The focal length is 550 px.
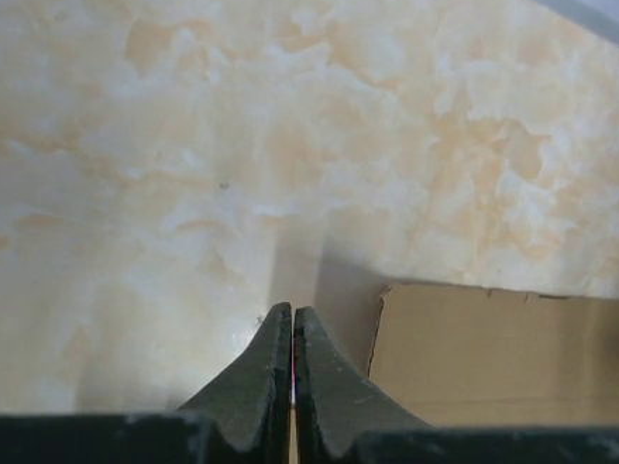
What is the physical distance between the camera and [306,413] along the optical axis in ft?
0.265

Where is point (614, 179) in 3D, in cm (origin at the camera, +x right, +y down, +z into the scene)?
(18.3, -3.1, 33.3)

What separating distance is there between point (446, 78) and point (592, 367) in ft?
0.651

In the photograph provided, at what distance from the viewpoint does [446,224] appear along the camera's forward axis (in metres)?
0.277

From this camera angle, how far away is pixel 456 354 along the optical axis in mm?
283

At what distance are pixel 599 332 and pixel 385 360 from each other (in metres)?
0.156

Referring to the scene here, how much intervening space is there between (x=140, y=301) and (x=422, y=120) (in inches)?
6.10

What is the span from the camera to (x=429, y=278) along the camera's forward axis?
27.4 centimetres

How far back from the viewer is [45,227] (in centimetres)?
19.5

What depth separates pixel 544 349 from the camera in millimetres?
313

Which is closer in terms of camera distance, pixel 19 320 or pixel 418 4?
pixel 19 320

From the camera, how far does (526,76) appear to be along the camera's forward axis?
298 mm

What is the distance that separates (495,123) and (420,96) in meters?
0.049

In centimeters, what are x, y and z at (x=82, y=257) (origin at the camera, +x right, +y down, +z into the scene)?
(-8.4, 0.9, 20.1)

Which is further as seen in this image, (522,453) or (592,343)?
(592,343)

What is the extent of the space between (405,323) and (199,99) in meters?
0.141

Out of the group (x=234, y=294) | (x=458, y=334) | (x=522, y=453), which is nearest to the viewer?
(x=522, y=453)

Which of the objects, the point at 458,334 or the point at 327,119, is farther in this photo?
the point at 458,334

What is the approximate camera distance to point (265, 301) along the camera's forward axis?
235 millimetres

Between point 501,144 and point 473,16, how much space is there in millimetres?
66

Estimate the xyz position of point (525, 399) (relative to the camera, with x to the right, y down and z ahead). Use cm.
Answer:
(12.1, 9.5, 30.8)

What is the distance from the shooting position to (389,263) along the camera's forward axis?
0.861ft

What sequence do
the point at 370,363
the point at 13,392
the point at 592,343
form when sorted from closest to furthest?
the point at 13,392 → the point at 370,363 → the point at 592,343
